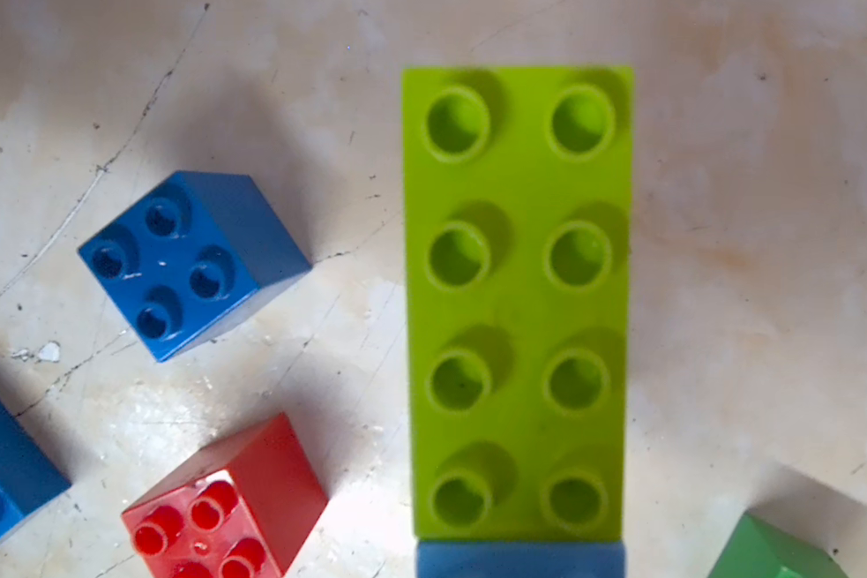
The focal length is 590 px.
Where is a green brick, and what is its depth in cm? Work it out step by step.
Position in the image: (519, 141)
Endpoints: (407, 304), (626, 304)
Span in pixels = 626 − 407 = 219 px
Real span ≈ 3.0 cm
Depth = focal length × real span ÷ span in pixels = 590 × 3.0 ÷ 219 = 8.1 cm
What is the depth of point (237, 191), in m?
0.16
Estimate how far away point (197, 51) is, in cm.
16.9
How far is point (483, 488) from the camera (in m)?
0.08
